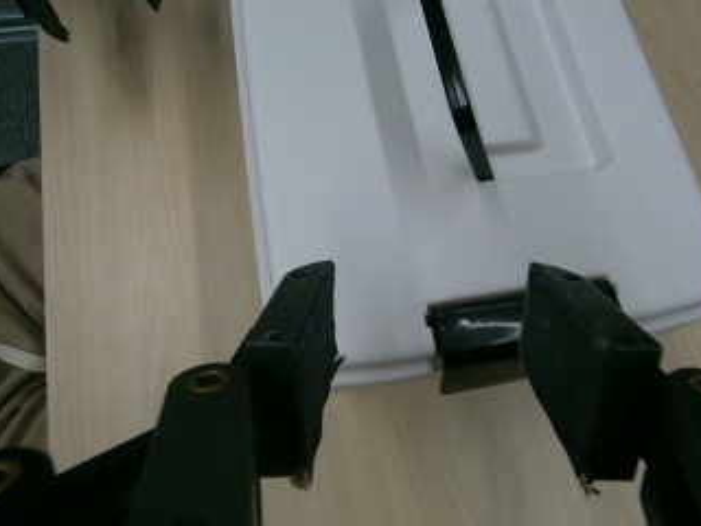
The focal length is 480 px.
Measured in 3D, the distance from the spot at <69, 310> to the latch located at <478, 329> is 10.5 inches.
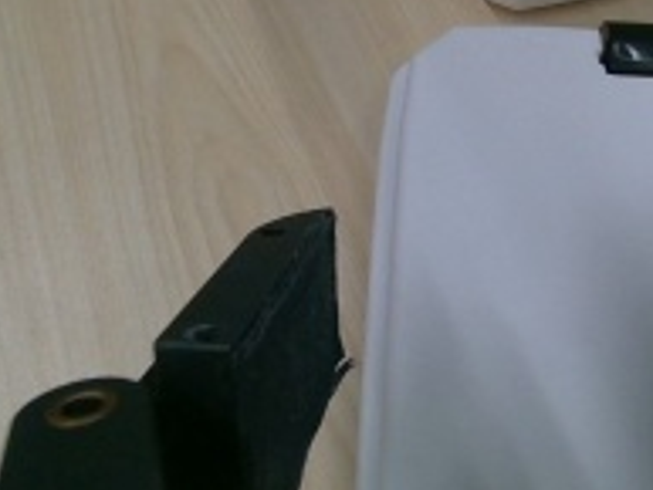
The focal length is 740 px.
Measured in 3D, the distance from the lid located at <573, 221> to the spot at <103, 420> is 4.7 inches.
